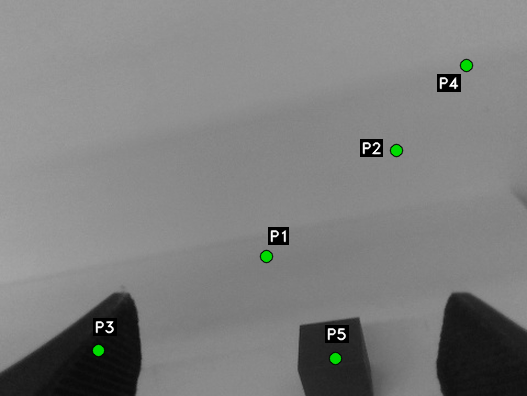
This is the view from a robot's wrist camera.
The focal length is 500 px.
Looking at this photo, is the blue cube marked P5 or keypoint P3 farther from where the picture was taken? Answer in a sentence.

Of the two, the blue cube marked P5 and keypoint P3, the farther is the blue cube marked P5.

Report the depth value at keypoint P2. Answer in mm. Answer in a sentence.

Seen from the camera, keypoint P2 lies at a depth of 627 millimeters.

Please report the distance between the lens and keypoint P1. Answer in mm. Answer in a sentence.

From the look of it, keypoint P1 is 602 millimeters from the camera.

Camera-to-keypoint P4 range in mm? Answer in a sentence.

Keypoint P4 lies at roughly 574 millimeters from the camera.

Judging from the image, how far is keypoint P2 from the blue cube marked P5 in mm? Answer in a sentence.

Measured point to point, keypoint P2 and the blue cube marked P5 are 342 millimeters apart.

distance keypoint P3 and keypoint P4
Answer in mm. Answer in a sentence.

The 3D distance between keypoint P3 and keypoint P4 comes to 577 millimeters.

